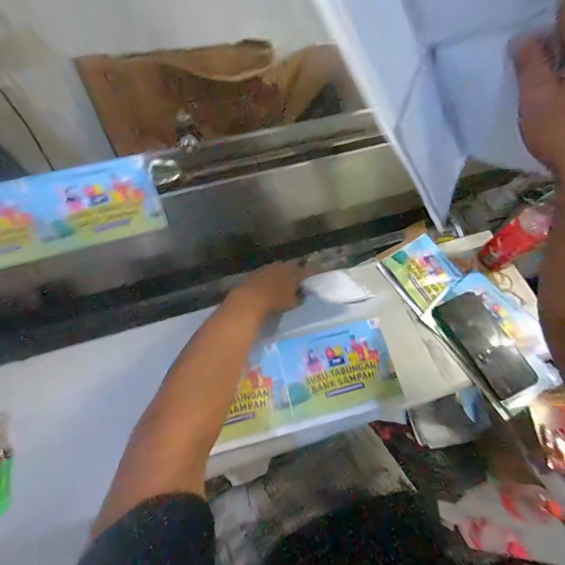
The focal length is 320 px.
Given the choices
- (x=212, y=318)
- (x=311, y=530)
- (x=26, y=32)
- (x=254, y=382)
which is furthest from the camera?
(x=26, y=32)

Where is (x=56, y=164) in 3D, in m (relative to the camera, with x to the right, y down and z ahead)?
(-0.639, -0.335, 0.896)

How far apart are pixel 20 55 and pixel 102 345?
2.338 feet

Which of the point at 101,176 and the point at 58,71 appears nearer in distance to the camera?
the point at 101,176

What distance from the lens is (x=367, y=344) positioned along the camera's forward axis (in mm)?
450

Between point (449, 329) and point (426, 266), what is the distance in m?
0.12

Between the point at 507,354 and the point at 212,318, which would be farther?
the point at 507,354

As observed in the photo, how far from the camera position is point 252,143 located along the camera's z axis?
0.56 m

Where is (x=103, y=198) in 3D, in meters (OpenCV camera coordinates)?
(-0.258, -0.121, 0.456)

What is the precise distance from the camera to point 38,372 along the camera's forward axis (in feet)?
1.65

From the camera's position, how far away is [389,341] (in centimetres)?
54.1

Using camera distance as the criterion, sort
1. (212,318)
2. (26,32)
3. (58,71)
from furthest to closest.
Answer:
(58,71) → (26,32) → (212,318)

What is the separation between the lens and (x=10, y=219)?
0.44 meters

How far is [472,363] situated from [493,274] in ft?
0.57

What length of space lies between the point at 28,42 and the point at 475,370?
1148mm

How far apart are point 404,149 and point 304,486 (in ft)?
1.70

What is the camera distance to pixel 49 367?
518mm

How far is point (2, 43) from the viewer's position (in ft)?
2.28

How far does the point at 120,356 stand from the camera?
600 mm

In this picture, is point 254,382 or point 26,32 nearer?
point 254,382

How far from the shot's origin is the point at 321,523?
0.48m

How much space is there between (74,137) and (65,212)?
62.0cm

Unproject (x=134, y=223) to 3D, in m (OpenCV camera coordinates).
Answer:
(-0.224, -0.090, 0.480)
